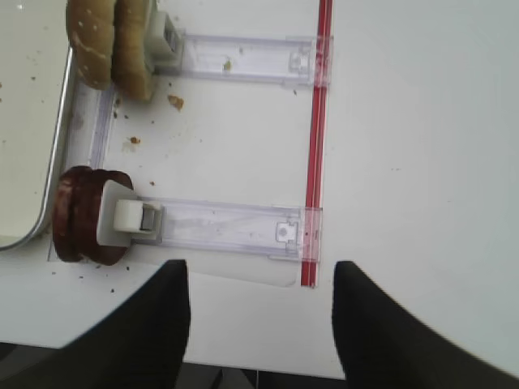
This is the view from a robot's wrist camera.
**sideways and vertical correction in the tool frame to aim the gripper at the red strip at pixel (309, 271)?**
0.035 meters to the right, 0.088 meters down

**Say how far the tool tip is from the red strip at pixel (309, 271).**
0.167 meters

